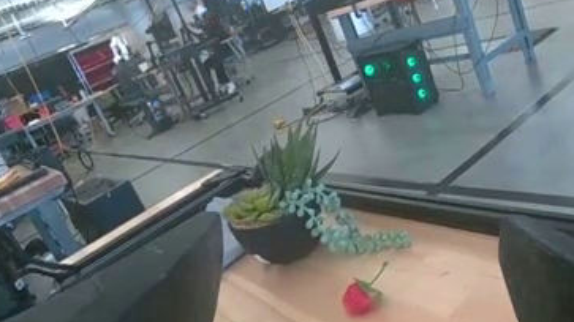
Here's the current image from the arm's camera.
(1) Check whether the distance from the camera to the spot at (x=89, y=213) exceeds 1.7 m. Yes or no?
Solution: Yes
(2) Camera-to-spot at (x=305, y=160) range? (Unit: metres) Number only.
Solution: 0.55
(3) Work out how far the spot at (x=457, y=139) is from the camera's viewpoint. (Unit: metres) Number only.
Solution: 2.93
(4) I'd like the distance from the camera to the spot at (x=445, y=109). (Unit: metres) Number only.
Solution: 3.47
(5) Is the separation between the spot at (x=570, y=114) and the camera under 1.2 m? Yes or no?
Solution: No
